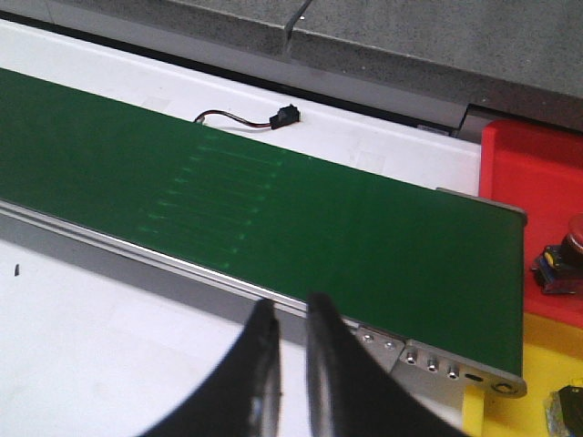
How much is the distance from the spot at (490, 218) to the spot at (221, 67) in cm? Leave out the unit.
40.3

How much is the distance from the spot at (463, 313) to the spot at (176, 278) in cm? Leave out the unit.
24.3

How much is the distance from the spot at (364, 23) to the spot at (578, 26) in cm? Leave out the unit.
27.5

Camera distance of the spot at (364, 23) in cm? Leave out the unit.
53.8

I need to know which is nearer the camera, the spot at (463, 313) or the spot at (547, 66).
spot at (463, 313)

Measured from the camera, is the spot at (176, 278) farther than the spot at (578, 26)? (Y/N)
N.

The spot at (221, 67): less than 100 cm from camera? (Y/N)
Y.

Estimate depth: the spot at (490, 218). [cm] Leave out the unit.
38.1

